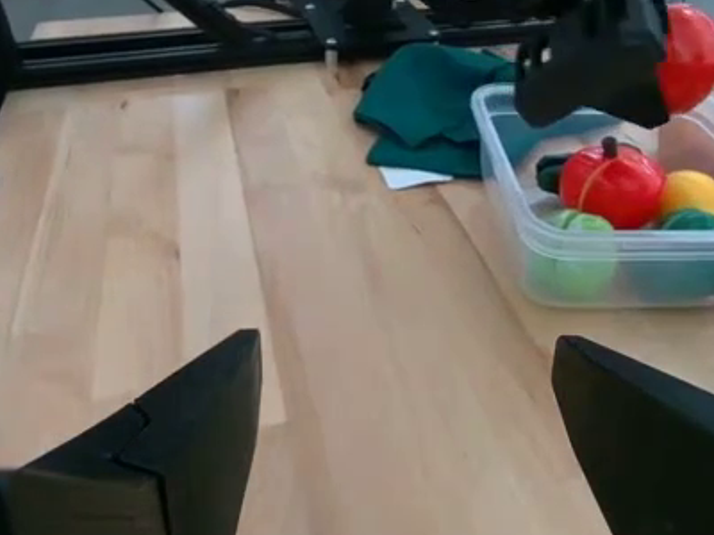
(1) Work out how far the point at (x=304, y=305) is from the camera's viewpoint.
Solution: Somewhere near 33 centimetres.
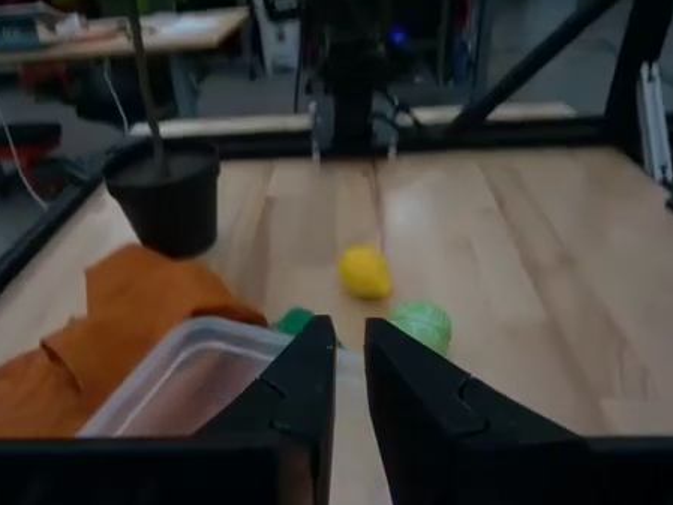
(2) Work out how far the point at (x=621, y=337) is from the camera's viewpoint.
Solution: Somewhere near 39 centimetres.
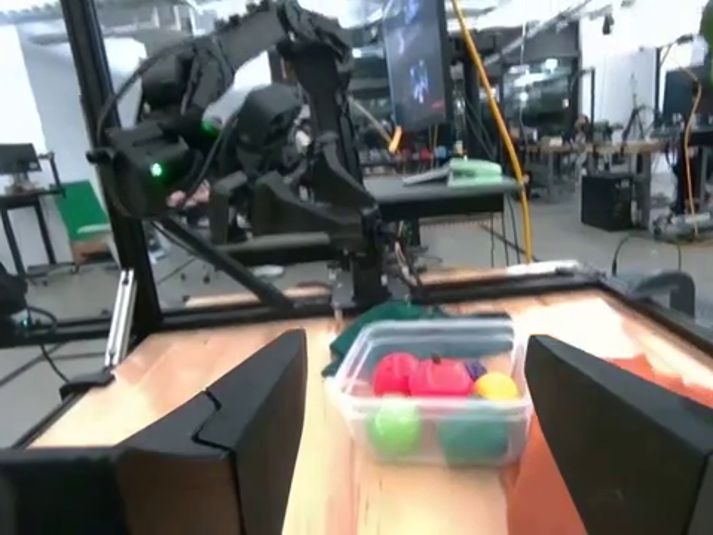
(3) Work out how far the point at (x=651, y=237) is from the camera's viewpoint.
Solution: Somewhere near 413 centimetres.
